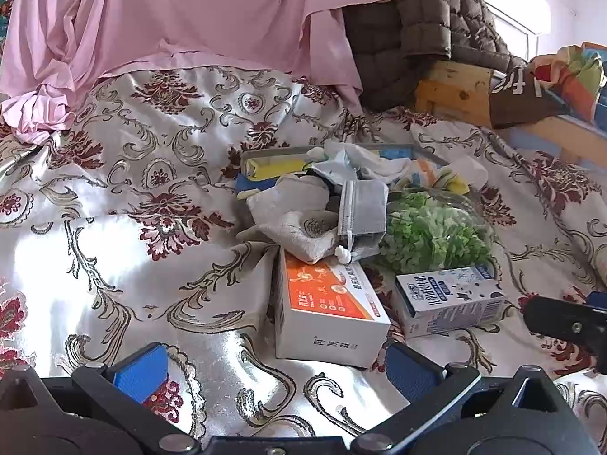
farther item, the grey cloth pouch vs the pink sheet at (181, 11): the pink sheet
the grey face mask real width: 1.8 inches
depth reading for the grey face mask: 12.0 inches
which farther the blue-and-white milk carton or the orange-and-white box: the blue-and-white milk carton
real distance the orange-and-white box at (327, 310) to the shiny floral cover at (91, 241): 8.7 inches
farther from lens, the shiny floral cover or the brown quilted jacket: the brown quilted jacket
